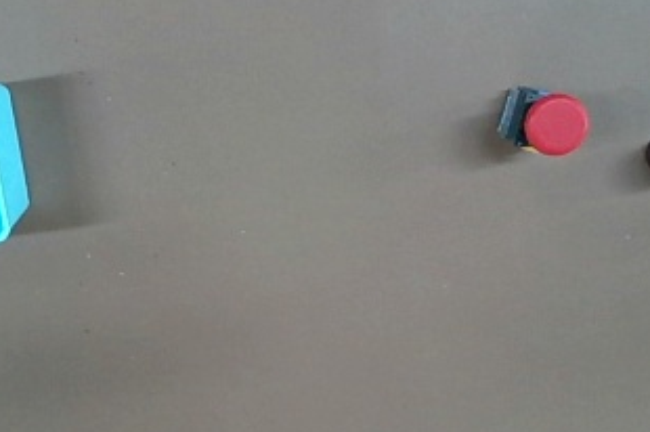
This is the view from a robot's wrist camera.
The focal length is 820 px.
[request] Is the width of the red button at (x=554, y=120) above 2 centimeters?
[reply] yes
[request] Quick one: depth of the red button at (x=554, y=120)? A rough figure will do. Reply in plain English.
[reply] I'd say 50 centimeters.
